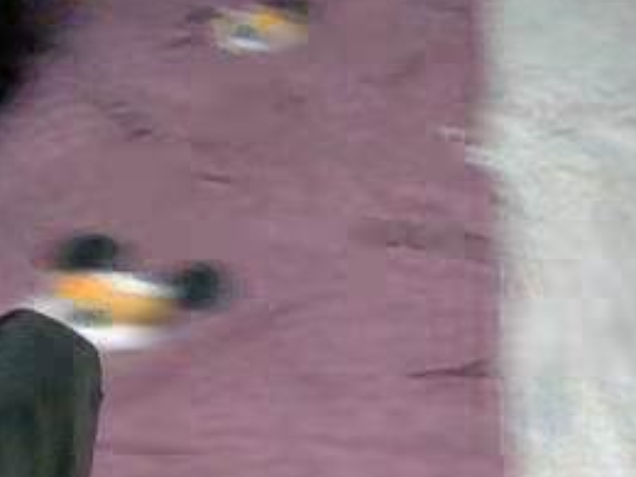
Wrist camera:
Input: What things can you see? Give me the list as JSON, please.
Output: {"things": ["mauve creased surface, likely cloth", "pale whitish area", "blurry white and orange item with two dark round parts", "second blurry white and orange item", "dark shape, probably part of the gripper"]}
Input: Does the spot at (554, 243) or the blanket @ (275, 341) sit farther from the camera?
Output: spot at (554, 243)
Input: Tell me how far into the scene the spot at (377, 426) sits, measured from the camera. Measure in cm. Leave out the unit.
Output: 57.0
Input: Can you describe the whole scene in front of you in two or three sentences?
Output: The view is blurry and mostly filled by a mauve, creased surface that looks like cloth, with a pale, whitish area along the right side. Two white and orange items with dark parts lie on the mauve surface, one at the top and one at the lower left. A dark shape, probably part of my gripper, pokes in at the bottom left corner.
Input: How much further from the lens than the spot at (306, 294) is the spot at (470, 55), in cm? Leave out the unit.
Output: 31.6
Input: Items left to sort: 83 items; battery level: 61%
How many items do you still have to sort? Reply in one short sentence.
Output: I have 83 items left to sort.
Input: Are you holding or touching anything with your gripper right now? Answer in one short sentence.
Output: I can't tell, as the dark shape at the bottom left overlaps a blurry white and orange item but may not be touching it.
